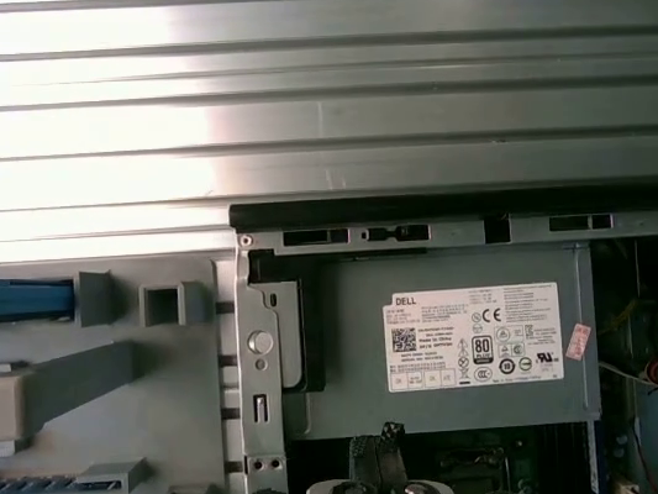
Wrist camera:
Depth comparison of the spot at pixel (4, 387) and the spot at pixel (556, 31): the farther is the spot at pixel (556, 31).
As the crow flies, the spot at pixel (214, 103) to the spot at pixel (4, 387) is 238 millimeters.
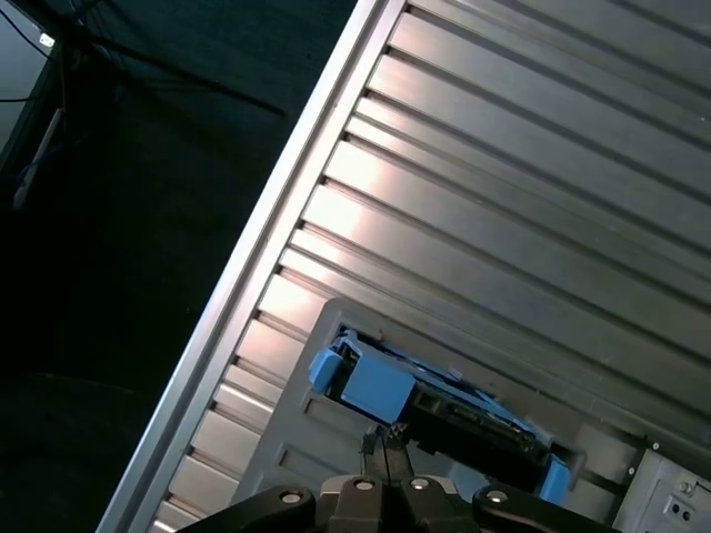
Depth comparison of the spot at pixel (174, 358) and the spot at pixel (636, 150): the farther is the spot at pixel (174, 358).
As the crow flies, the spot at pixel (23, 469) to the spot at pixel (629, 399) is 1422 millimeters.
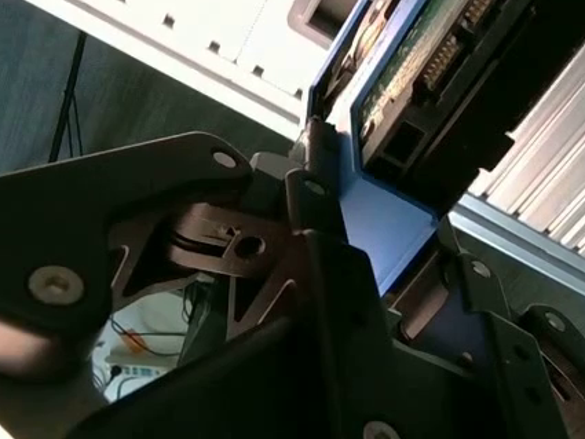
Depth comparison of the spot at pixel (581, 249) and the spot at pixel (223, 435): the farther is the spot at pixel (581, 249).
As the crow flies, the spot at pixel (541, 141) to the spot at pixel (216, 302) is 862 millimeters.
